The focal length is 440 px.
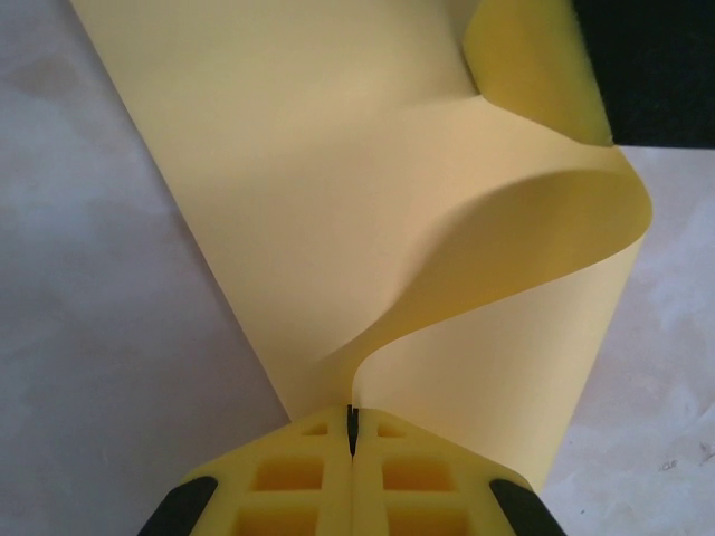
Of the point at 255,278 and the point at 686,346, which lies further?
the point at 686,346

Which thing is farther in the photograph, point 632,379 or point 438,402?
point 632,379

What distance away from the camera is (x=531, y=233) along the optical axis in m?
0.103

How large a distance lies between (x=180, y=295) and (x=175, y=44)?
4.8cm

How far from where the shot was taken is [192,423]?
9.1cm

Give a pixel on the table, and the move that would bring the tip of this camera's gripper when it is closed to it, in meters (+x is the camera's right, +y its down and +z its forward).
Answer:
[89,335], offset (-0.051, -0.022, -0.009)

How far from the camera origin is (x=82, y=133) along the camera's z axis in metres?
0.081

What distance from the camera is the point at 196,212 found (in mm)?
87

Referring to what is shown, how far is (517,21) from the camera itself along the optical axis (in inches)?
2.76

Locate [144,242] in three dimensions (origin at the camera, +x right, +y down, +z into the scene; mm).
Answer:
(-40, -6, 86)

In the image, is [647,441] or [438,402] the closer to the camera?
[438,402]

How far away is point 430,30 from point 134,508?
119mm

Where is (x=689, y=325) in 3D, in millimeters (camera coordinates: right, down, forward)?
(97, 15, 124)

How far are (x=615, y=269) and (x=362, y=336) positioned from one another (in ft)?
0.214

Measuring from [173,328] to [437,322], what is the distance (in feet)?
0.185

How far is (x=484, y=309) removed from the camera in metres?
0.100

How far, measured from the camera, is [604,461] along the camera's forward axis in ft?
0.396

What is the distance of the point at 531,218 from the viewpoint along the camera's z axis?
0.339ft
